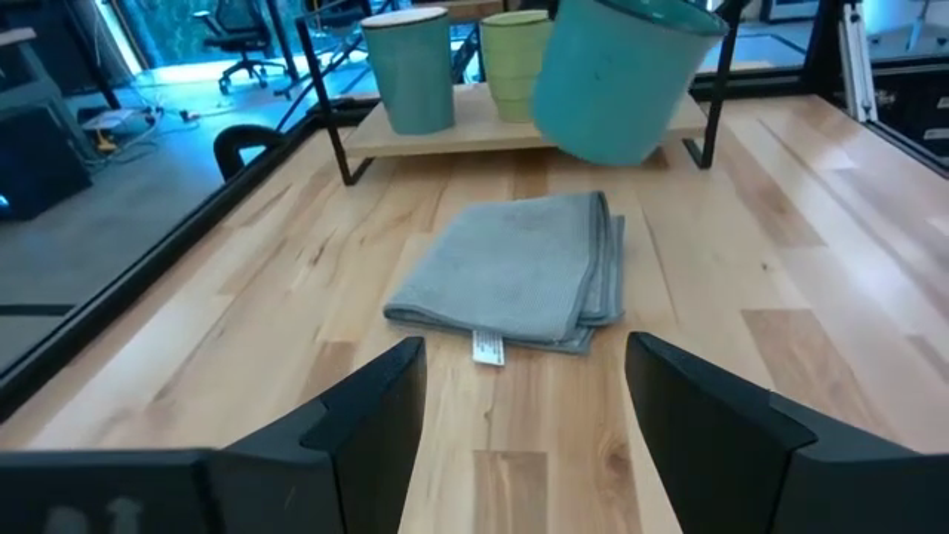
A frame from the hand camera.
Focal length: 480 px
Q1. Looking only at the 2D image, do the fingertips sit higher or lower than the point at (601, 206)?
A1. The fingertips are lower in the 2D image.

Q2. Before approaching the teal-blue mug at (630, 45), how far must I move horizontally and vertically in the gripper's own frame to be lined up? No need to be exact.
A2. Go 8 centimetres to the right and 8 centimetres up.

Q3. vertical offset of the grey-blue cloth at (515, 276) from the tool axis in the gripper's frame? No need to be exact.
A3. Go 7 centimetres down.

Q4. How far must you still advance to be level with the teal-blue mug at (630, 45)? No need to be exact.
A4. About 21 centimetres.

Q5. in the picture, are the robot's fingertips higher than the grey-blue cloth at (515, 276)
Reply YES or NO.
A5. NO.

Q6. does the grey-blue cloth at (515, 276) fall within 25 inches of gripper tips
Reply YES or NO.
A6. YES

